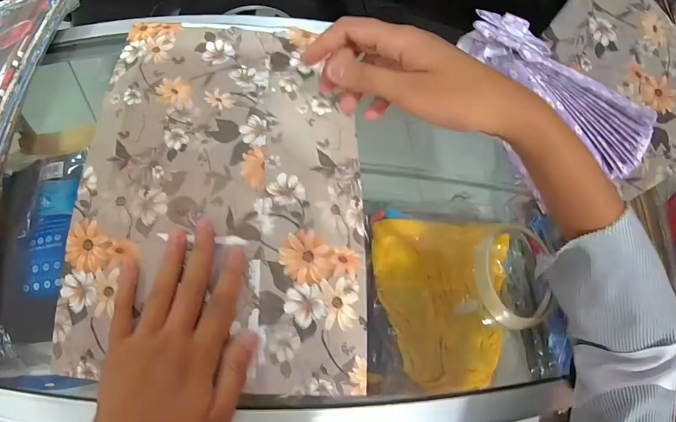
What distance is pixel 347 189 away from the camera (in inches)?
11.07

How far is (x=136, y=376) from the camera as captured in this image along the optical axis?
17.1 cm

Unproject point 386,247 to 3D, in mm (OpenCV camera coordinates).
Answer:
(60, 43, 465)

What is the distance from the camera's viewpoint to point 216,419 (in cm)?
18.2

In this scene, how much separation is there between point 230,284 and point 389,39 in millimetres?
179

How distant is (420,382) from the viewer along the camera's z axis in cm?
38.6

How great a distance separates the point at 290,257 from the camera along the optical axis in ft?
0.83

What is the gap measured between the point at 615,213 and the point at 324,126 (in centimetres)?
21.9

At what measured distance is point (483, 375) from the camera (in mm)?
407

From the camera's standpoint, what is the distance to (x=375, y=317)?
435 millimetres

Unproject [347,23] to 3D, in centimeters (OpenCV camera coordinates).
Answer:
(1.1, -11.6, 21.6)

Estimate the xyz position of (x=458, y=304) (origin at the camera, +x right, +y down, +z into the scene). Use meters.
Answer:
(0.156, 0.112, 0.456)

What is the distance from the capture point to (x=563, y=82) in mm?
272

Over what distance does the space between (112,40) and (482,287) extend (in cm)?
40.6

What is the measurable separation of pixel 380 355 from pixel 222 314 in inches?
9.57

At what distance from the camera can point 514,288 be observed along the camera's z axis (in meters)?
0.51
